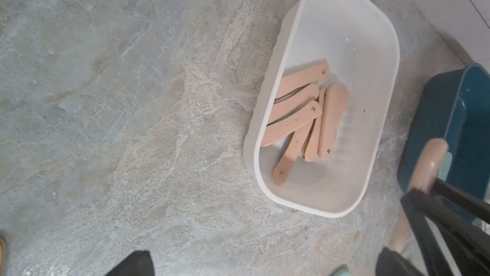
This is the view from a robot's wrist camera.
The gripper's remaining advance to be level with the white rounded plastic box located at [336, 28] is 29.9 centimeters.
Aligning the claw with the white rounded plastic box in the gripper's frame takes 10.0 centimeters right and 4.3 centimeters up.
